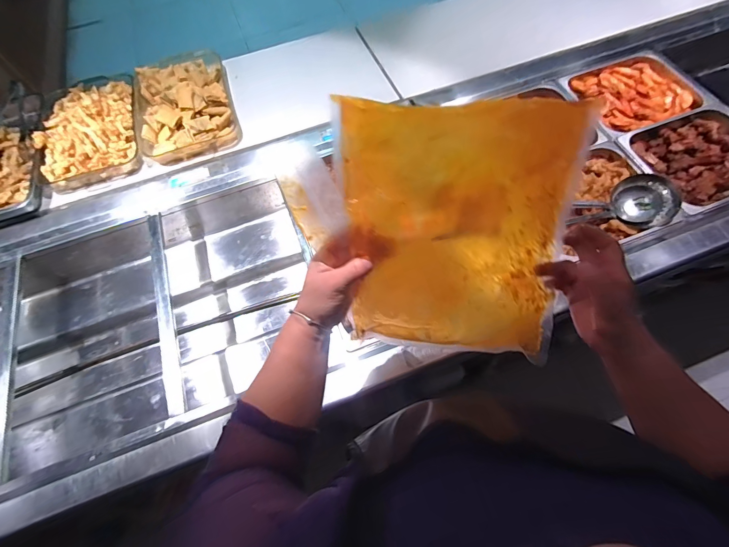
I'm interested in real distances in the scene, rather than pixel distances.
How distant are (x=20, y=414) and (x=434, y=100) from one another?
1302 mm

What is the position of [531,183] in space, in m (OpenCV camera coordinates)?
(0.185, -0.100, 0.385)

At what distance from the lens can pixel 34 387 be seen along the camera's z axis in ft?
2.746

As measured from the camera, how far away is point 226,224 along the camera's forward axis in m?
0.963

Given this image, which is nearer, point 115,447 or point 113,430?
point 115,447

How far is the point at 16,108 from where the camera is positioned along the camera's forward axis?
973 millimetres

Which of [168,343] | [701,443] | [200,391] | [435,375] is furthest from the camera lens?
[435,375]

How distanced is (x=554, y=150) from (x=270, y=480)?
0.428m

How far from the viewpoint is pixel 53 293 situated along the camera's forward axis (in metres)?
0.917

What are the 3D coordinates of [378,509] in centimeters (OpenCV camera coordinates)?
(0.9, 14.6, 21.5)

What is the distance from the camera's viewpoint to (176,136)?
894 millimetres

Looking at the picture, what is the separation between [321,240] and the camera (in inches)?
16.15

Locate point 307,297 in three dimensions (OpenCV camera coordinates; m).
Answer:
(-0.069, 0.029, 0.415)

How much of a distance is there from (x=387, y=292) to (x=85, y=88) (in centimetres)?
109.5

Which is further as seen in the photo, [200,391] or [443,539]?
[200,391]

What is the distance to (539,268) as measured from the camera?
0.427 meters

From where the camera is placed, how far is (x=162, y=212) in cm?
87.1

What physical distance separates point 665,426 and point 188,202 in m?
0.996

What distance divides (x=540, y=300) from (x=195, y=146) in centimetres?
85.6

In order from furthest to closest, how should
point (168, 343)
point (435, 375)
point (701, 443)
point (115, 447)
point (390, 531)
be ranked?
point (435, 375) > point (168, 343) > point (115, 447) > point (701, 443) > point (390, 531)

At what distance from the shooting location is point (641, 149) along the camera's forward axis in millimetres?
854

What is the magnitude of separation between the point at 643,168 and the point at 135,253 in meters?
1.360

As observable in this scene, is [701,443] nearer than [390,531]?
No
